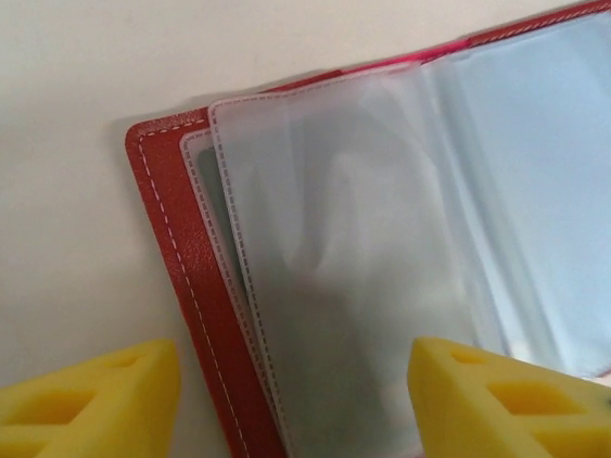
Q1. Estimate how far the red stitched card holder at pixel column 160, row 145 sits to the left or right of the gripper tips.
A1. 34 mm left, roughly.

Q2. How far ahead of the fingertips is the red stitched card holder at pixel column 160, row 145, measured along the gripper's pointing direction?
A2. The red stitched card holder at pixel column 160, row 145: 33 mm.

